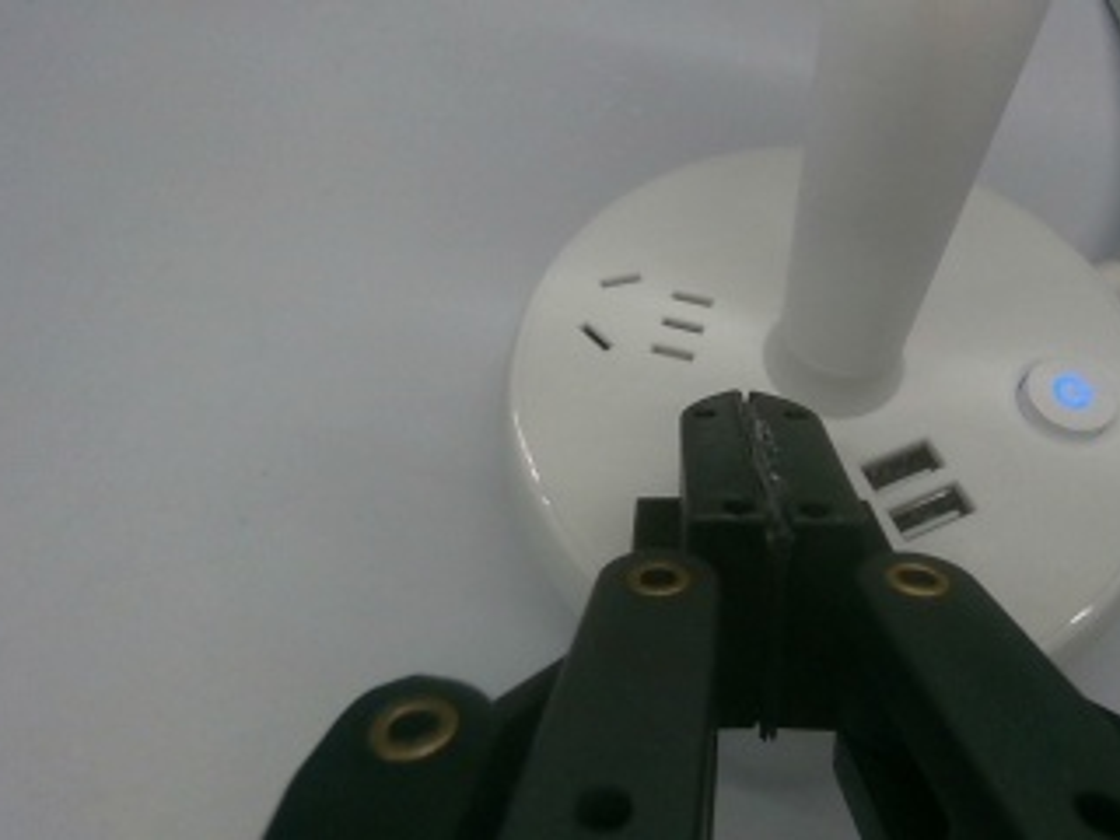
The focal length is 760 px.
Query: In this picture, how far from the camera is the blue-lit power button? Report lengths in cm. Round it. Use a full sentence.
Result: The z-distance from the camera to the blue-lit power button is 13 centimeters.
Query: I'm wondering whether the blue-lit power button is less wide than 3 centimeters.
Result: Yes
